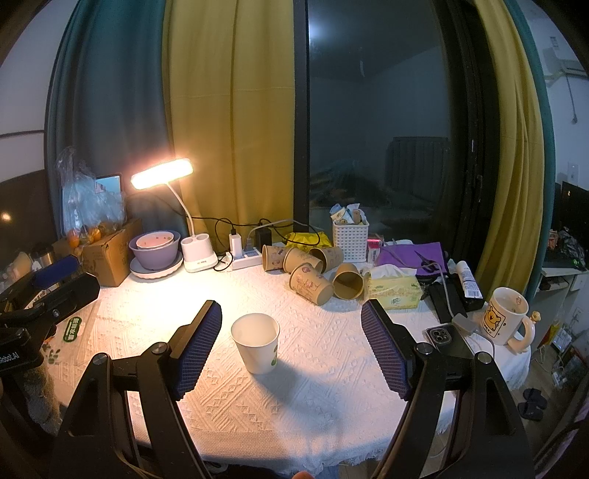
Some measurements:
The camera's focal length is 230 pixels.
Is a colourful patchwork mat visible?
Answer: No.
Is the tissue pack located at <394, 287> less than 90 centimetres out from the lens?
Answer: Yes.
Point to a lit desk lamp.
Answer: <162, 177>
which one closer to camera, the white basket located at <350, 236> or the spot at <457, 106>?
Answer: The white basket located at <350, 236>.
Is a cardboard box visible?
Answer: Yes.
